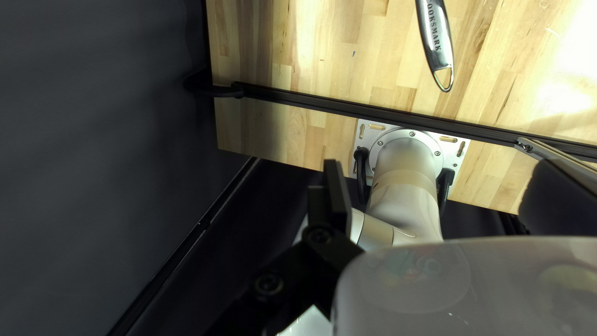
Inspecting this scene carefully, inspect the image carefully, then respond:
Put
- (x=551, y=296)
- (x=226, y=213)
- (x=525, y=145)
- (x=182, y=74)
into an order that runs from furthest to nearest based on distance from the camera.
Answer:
1. (x=226, y=213)
2. (x=182, y=74)
3. (x=525, y=145)
4. (x=551, y=296)

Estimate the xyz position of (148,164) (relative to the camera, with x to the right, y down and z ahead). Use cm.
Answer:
(-27.9, -1.5, 61.3)

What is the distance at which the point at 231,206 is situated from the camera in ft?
3.157

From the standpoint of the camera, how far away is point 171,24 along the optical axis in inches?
23.46

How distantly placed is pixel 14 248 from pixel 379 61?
0.557 metres

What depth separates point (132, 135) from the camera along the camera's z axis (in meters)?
0.560

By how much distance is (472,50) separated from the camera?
1.560 feet

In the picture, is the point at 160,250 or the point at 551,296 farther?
the point at 160,250

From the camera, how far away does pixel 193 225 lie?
0.843 m

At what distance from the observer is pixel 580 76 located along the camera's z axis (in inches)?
17.87

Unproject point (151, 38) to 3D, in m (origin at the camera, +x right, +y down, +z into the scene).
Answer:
(-0.247, -0.225, 0.554)

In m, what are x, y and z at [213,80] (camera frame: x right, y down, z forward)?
(-0.160, -0.174, 0.623)

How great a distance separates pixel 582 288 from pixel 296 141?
0.586 m

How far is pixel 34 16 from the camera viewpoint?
372 millimetres

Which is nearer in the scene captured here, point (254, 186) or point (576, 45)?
point (576, 45)

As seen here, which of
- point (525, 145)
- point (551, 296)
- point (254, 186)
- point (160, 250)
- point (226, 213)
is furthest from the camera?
point (254, 186)

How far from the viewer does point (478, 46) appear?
0.471 meters

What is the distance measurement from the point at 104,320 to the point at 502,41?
0.778 metres

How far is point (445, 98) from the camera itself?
20.50 inches

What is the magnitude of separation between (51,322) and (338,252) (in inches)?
22.13

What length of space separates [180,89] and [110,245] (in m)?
0.319

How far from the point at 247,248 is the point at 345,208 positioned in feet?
2.542

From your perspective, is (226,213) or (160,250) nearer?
(160,250)
